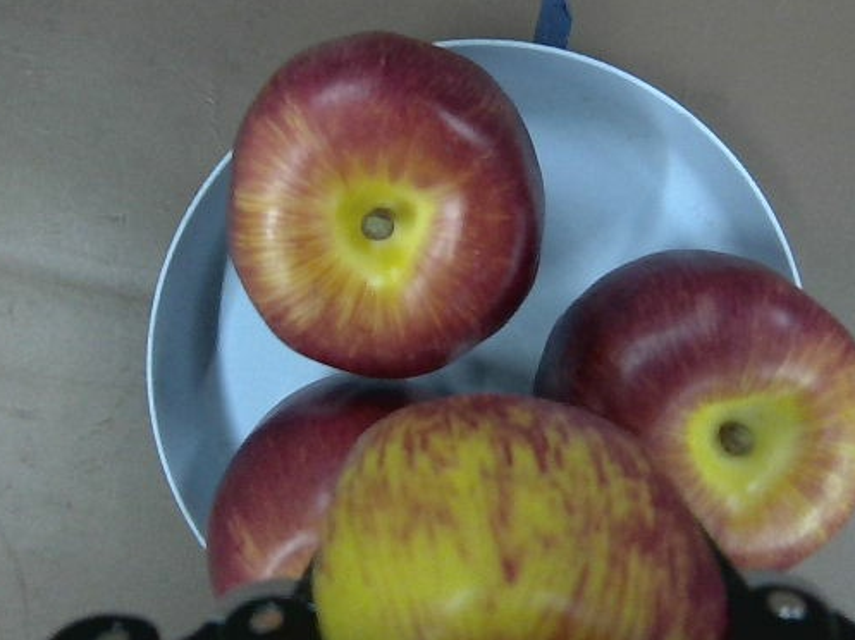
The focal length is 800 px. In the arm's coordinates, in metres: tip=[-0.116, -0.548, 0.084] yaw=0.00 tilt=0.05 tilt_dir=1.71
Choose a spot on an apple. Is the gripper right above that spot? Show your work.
Apple: at (386, 214)
Going straight down, the gripper lands at: (493, 427)
Error right in the picture ≈ -0.024 m
Error up in the picture ≈ 0.064 m
Picture right, in the arm's axes = (cos(yaw), sin(yaw)) = (cos(0.00), sin(0.00)) = (1.000, 0.000)
Picture up, in the arm's axes = (-sin(yaw), cos(yaw)) = (0.000, 1.000)
Move = error right × picture right + error up × picture up = -0.024 × (1.000, 0.000) + 0.064 × (0.000, 1.000) = (-0.024, 0.064) m
Target = tip + move = (-0.116, -0.548) + (-0.024, 0.064) = (-0.140, -0.484) m
Distance to move = √((-0.024)² + 0.064²) = 0.068 m
Lined up (within 0.02 m)? 0.068 ≥ 0.02, so no
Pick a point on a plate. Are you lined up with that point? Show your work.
Plate: at (642, 181)
Going straight down, the gripper lands at: (493, 427)
Error right in the picture ≈ 0.042 m
Error up in the picture ≈ 0.072 m
Picture right, in the arm's axes = (cos(yaw), sin(yaw)) = (cos(0.00), sin(0.00)) = (1.000, 0.000)
Picture up, in the arm's axes = (-sin(yaw), cos(yaw)) = (0.000, 1.000)
Move = error right × picture right + error up × picture up = 0.042 × (1.000, 0.000) + 0.072 × (0.000, 1.000) = (0.042, 0.072) m
Target = tip + move = (-0.116, -0.548) + (0.042, 0.072) = (-0.074, -0.476) m
Distance to move = √(0.042² + 0.072²) = 0.083 m
Lined up (within 0.02 m)? 0.083 ≥ 0.02, so no
